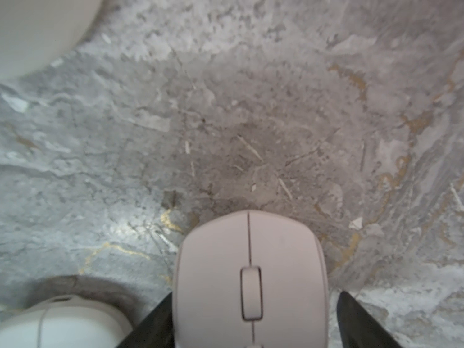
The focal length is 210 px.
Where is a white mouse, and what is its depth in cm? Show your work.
Position in the image: (251, 294)
Endpoints: (173, 291), (327, 291)
Size in pixels = 327 - 173 = 154 px
Physical size ≈ 5.3 cm
Depth = focal length × physical size / size in pixels = 210 × 5.3 / 154 = 7.2 cm
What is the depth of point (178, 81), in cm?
7.0
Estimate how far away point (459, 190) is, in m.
0.091
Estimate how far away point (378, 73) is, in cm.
7.4
